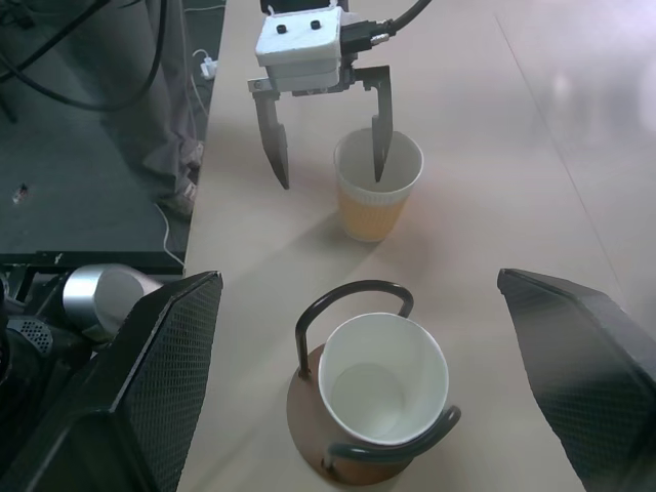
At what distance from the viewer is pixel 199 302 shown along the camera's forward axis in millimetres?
87

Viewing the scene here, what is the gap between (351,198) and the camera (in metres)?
0.319

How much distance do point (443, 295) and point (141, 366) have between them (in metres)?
0.317

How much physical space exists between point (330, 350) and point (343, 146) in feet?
0.545

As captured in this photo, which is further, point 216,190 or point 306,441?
point 216,190

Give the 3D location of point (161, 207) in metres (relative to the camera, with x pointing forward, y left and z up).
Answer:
(1.220, 0.487, 0.115)

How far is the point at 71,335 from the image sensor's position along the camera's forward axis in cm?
39.8

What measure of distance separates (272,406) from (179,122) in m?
0.988

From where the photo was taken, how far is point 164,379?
6.8 centimetres

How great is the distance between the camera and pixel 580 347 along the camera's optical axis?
0.071 m

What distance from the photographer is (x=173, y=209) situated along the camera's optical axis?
1191 millimetres

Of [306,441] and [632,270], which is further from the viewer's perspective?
[632,270]

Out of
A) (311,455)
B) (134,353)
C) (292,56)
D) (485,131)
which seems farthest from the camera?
(485,131)

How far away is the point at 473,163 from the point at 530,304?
0.374m

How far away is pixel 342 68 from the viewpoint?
0.247 m

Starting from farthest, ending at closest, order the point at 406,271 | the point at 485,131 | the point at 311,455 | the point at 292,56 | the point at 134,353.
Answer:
the point at 485,131 → the point at 406,271 → the point at 311,455 → the point at 292,56 → the point at 134,353

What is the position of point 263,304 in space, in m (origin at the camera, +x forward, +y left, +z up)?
(0.345, 0.050, -0.050)

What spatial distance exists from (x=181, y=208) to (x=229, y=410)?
979 mm

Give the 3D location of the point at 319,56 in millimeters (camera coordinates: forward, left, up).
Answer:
(207, 2, 97)

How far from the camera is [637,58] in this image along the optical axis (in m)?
0.530

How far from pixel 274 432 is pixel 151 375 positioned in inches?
10.12

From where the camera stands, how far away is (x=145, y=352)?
0.210 ft
